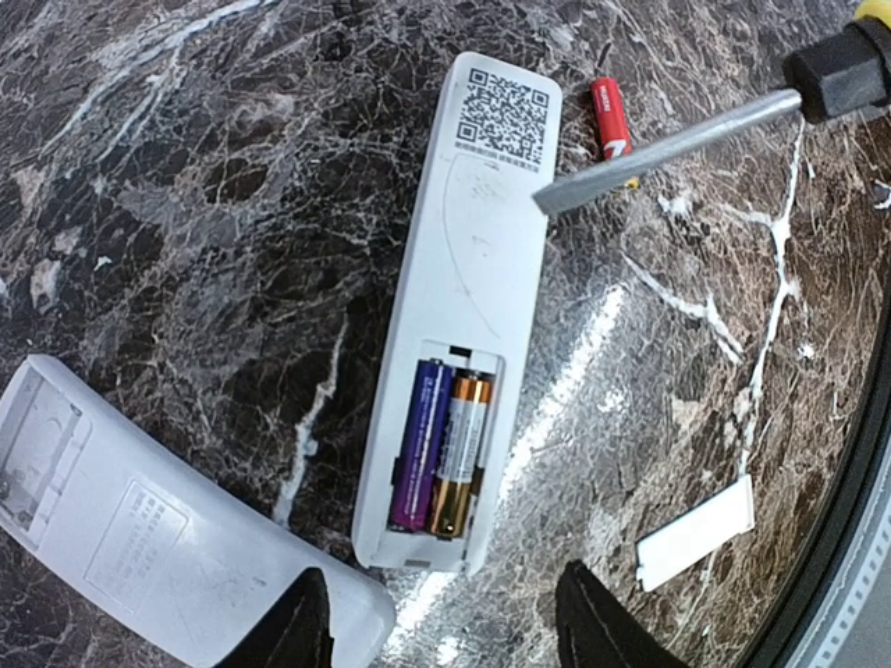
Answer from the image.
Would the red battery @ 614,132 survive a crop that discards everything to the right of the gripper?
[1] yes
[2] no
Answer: [2] no
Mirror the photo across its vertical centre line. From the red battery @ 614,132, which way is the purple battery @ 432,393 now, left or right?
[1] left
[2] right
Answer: [2] right
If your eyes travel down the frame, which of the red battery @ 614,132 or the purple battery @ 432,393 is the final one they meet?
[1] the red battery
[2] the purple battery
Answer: [2] the purple battery
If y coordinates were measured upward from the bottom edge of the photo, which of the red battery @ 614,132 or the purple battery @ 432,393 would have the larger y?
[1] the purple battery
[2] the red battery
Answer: [2] the red battery
